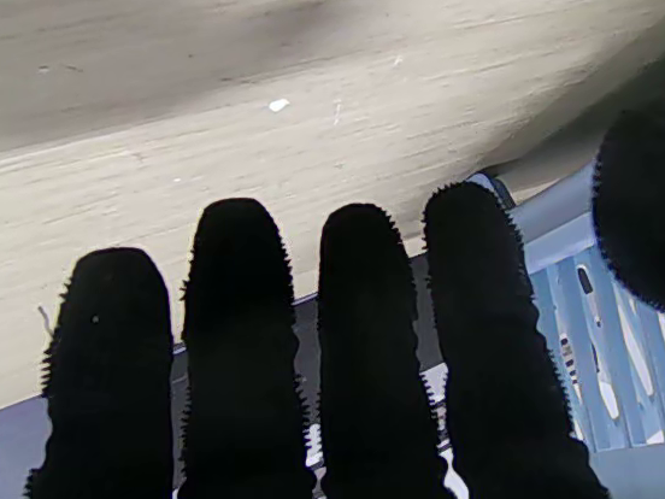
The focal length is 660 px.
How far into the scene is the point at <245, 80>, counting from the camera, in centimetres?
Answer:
About 17.0 centimetres
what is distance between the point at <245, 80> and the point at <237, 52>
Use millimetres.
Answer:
About 14 millimetres
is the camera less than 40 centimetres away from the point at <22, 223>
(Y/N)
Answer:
Y
